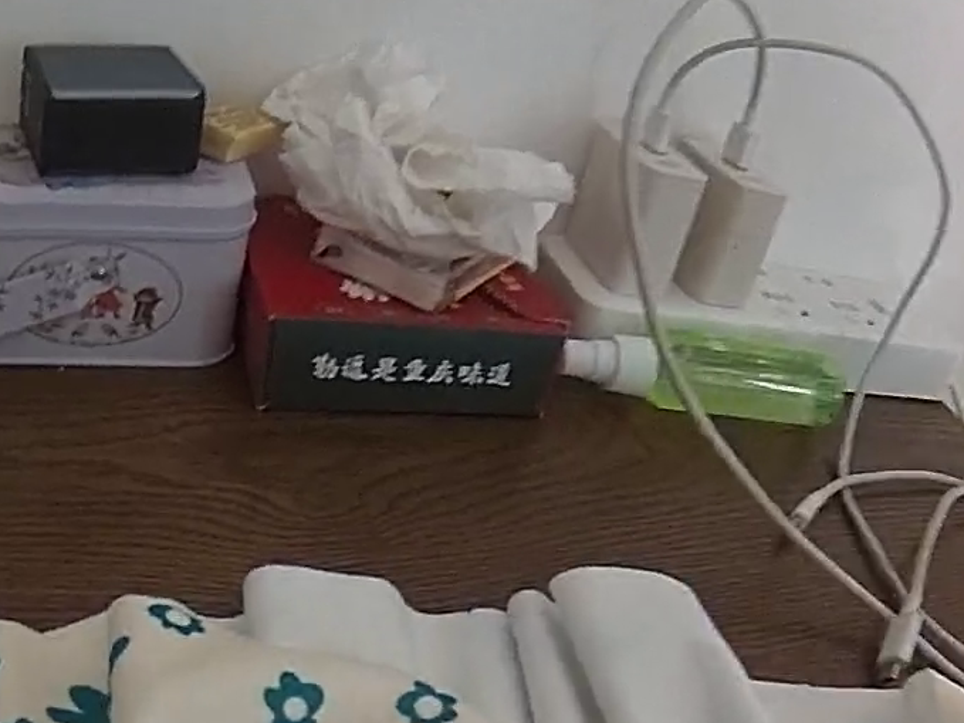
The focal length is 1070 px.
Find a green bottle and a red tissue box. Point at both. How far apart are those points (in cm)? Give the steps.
Green bottle: at (746, 384), depth ~ 39.4 cm
Red tissue box: at (405, 334), depth ~ 34.4 cm
Gap in the image plane ~ 13.4 cm
Depth gap = 39.4 - 34.4 = 5.0 cm
Straight-line distance = sqrt(gap in the image plane**2 + depth gap**2) = sqrt(13.4**2 + 5.0**2) = 14.3 cm
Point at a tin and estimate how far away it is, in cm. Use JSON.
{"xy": [95, 270], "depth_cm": 33.1}
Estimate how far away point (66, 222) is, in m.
0.319
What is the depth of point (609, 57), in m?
0.397
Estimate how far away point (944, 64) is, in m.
0.421
